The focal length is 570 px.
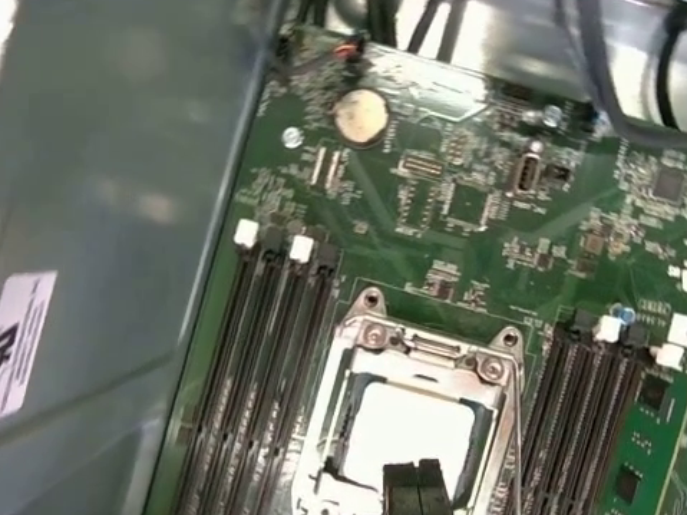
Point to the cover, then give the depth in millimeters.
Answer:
(420, 347), 213 millimeters

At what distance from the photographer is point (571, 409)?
21.1cm

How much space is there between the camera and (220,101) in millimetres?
191

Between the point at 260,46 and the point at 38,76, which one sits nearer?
the point at 38,76

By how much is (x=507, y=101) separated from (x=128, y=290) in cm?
15.2

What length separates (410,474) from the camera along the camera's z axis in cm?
14.7

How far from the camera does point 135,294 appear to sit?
0.545 ft

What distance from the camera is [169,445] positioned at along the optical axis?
0.223 meters

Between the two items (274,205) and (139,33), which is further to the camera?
(274,205)

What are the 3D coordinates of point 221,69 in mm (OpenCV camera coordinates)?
(-38, -59, 183)

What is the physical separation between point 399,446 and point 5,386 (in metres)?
0.137

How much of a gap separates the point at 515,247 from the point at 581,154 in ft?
0.146

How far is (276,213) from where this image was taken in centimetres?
22.2

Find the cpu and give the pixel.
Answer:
[406, 431]

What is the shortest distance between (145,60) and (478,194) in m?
0.130

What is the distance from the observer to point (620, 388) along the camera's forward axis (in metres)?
0.208

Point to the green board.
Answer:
[456,227]

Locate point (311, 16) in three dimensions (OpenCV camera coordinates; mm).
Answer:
(-13, -99, 236)

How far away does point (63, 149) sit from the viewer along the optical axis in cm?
11.3

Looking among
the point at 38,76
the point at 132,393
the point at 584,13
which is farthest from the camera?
the point at 132,393
